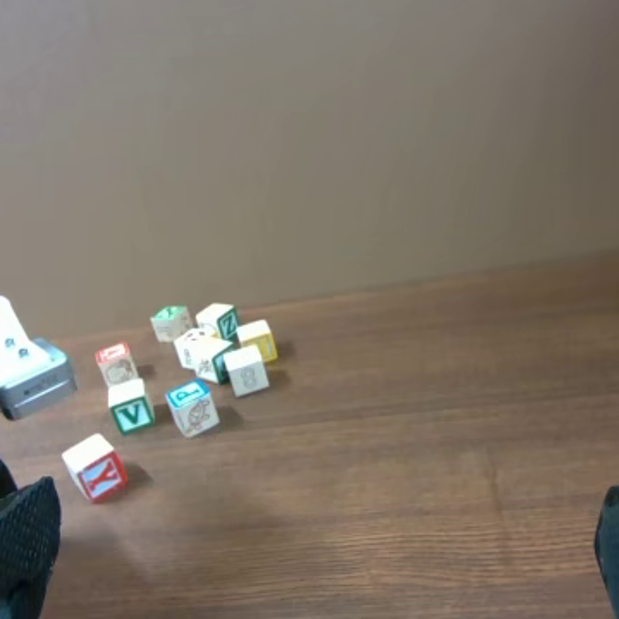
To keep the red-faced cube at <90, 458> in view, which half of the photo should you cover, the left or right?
right
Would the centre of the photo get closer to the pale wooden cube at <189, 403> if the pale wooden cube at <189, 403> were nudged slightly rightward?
yes
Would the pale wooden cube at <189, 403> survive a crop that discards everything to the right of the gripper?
yes
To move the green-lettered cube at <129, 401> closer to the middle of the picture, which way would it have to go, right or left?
right
